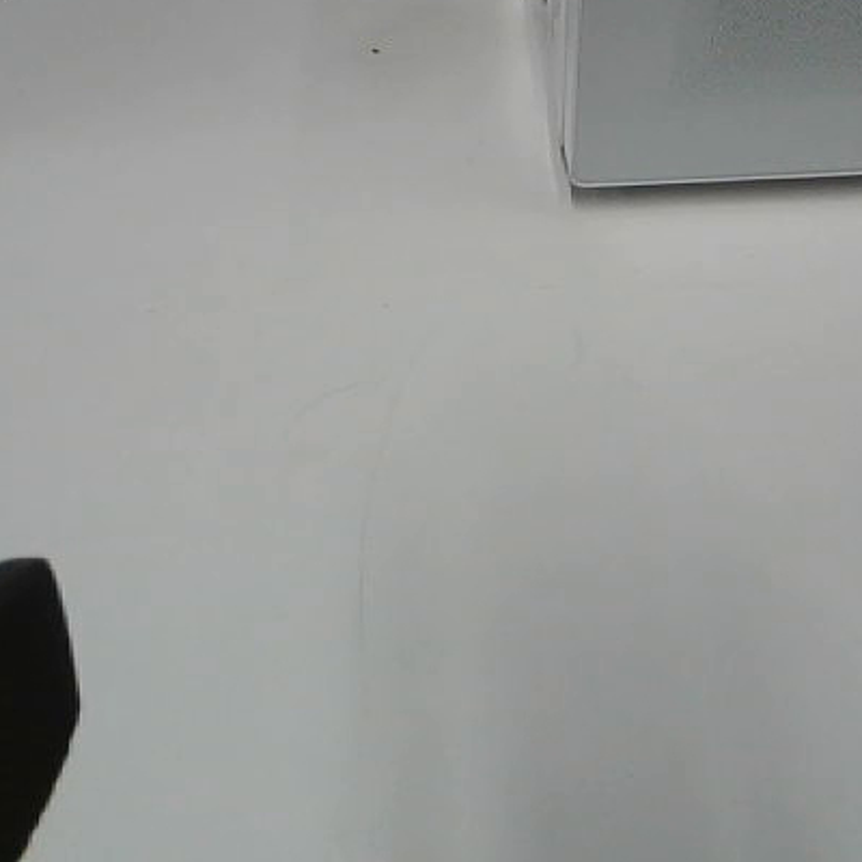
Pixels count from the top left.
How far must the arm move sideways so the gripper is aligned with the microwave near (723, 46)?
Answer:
For the microwave near (723, 46): 10.7 centimeters to the right.
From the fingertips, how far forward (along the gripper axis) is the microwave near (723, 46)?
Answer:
Still 38.8 centimeters.
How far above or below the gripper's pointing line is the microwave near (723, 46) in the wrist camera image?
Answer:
Shift 4.5 centimeters up to line up.
